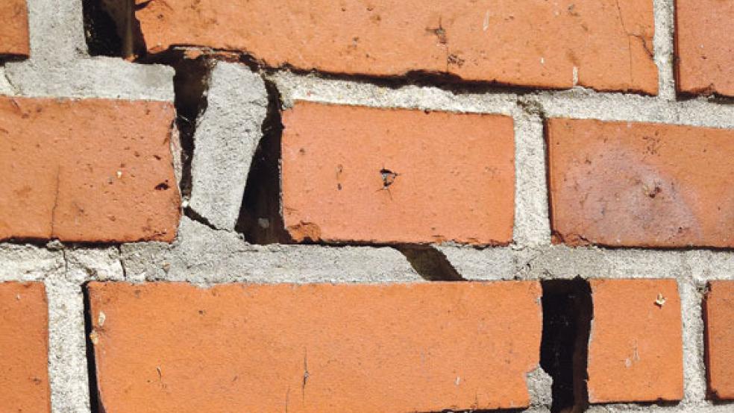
The estimated length of the orange brick at (316, 345) is 232 mm.
From the viewpoint of this photo, the orange brick at (316, 345) is 798 mm away.
